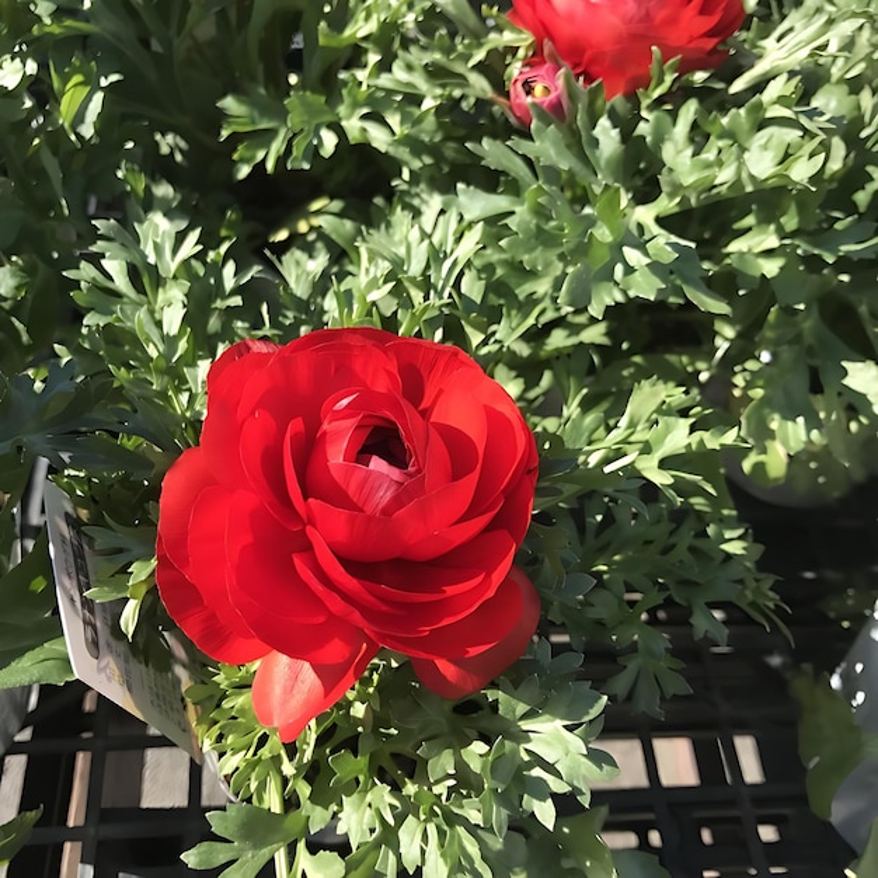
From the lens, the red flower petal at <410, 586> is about 11.0 inches away.
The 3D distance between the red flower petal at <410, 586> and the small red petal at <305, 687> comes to 1.2 inches.
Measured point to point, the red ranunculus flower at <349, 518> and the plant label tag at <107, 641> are 3.0 inches apart.
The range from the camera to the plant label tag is 12.1 inches.
